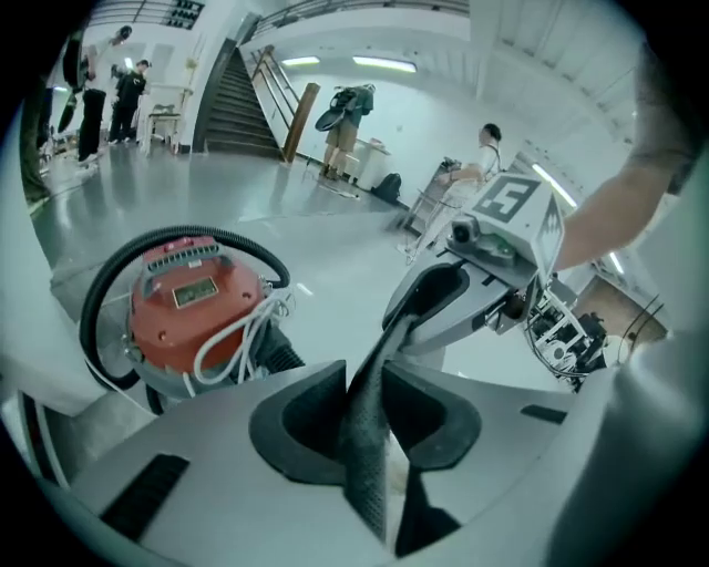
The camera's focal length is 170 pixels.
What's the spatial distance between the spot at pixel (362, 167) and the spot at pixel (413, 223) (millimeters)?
1310 mm
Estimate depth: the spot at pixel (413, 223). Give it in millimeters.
2782 mm
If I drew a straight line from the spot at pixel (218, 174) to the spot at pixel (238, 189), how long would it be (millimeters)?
354 mm
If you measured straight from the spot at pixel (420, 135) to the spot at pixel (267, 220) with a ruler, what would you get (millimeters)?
3060 mm
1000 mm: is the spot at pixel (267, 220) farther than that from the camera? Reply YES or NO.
NO
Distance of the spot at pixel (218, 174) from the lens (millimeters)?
835 mm
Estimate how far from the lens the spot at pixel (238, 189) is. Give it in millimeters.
771 mm
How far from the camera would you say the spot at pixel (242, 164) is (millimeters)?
1191 mm
